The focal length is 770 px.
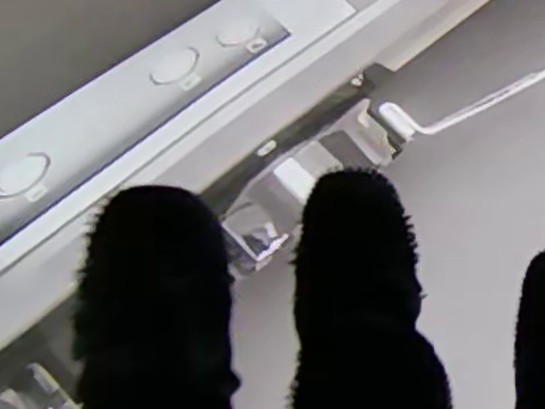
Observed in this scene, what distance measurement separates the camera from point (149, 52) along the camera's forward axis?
1.670 feet

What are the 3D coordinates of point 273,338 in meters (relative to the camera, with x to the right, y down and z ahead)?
(0.002, 0.074, 0.447)

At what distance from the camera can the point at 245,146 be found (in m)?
0.482

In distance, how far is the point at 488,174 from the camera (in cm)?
46.9

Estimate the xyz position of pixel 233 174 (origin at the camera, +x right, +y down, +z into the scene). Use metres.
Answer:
(-0.019, -0.017, 0.475)

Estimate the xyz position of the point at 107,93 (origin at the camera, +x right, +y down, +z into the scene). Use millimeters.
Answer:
(-90, -65, 502)

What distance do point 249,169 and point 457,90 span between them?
5.47 inches

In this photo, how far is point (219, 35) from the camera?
51.2cm

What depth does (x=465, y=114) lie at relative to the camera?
48.4 centimetres

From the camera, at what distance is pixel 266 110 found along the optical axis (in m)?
0.491

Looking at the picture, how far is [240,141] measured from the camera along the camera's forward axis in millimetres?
484

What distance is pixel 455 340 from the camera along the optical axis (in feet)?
1.435

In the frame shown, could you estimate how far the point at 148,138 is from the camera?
48.9 cm
